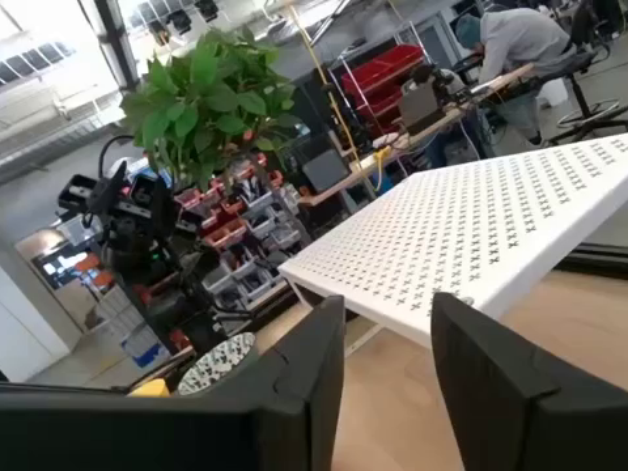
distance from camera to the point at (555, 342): 33.6 cm
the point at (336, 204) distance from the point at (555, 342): 236.9 cm
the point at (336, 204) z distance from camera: 268.7 cm
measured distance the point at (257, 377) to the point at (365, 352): 44.6 cm
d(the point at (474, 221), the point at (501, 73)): 318.1 cm
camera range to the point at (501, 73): 297.6 cm
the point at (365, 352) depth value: 48.9 cm
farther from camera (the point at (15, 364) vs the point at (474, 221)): the point at (15, 364)
